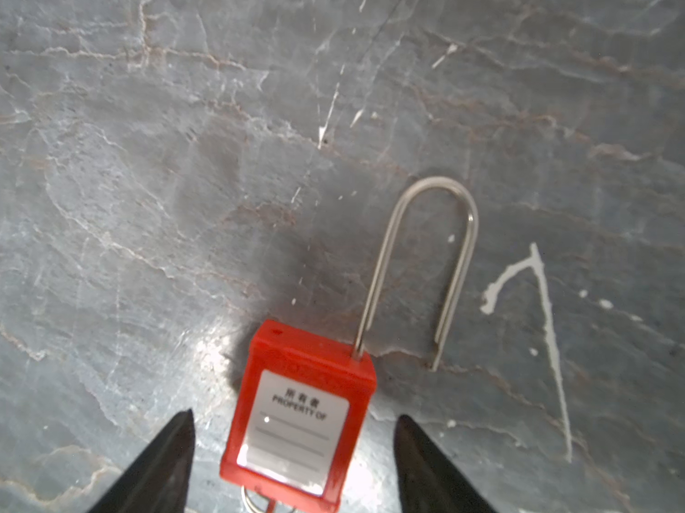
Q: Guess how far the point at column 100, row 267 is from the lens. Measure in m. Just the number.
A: 0.105
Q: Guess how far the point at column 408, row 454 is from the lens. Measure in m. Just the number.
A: 0.087
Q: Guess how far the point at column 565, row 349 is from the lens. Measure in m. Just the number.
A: 0.113
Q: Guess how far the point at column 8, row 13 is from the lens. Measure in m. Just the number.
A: 0.094
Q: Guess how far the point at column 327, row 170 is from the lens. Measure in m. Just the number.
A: 0.104
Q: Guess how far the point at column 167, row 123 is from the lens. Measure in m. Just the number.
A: 0.100
